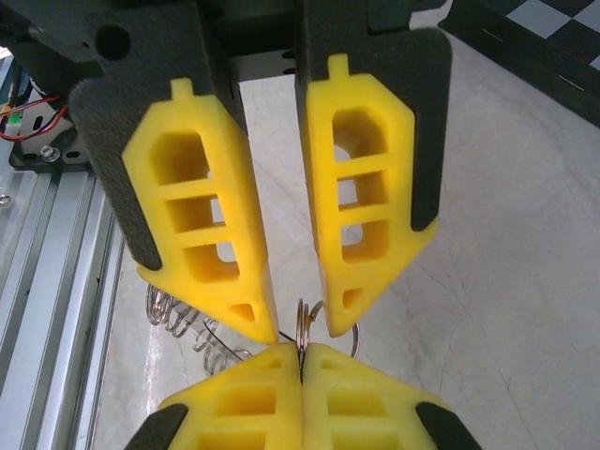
how much further forward from fingertips to the black-and-grey checkerboard located at column 567, row 23
[mm] Leave out the unit. -> 293
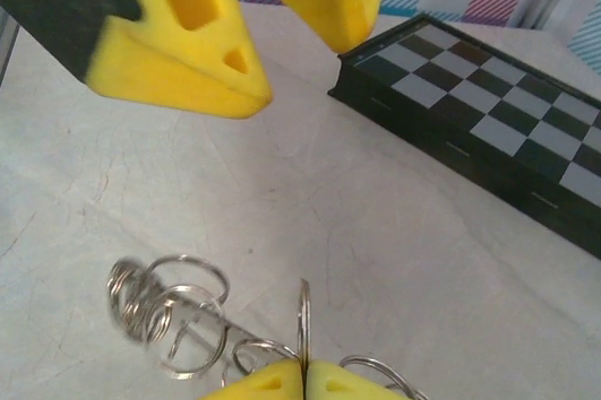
how much further forward from fingertips to the black-and-grey checkerboard located at column 586, row 149
[mm] Leave out the unit. -> 308
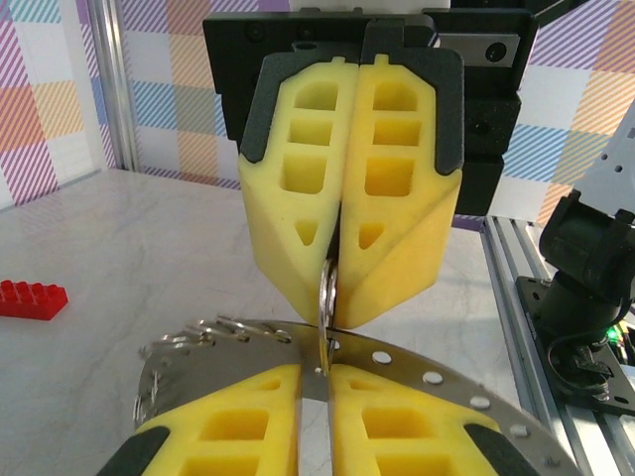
how much further forward from fingertips to the small red toy block located at column 38, row 301
[mm] Leave out the unit. -> 248
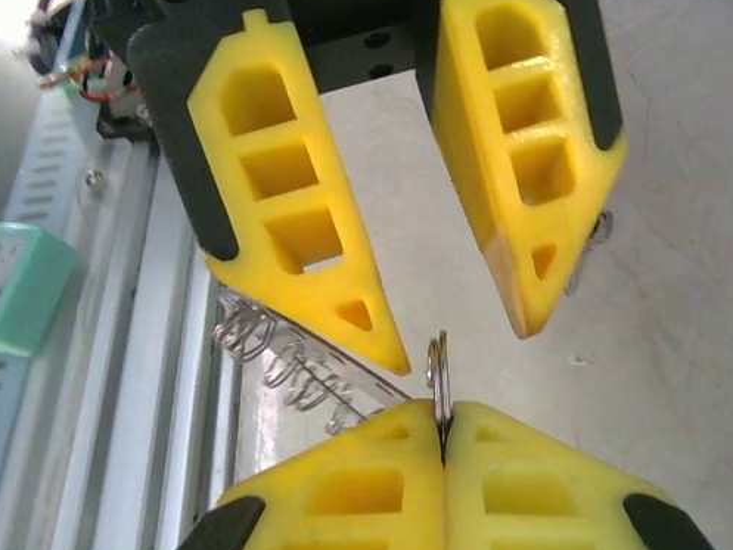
how much further forward from fingertips to the small clock located at column 19, row 266
[mm] Leave out the unit. -> 174
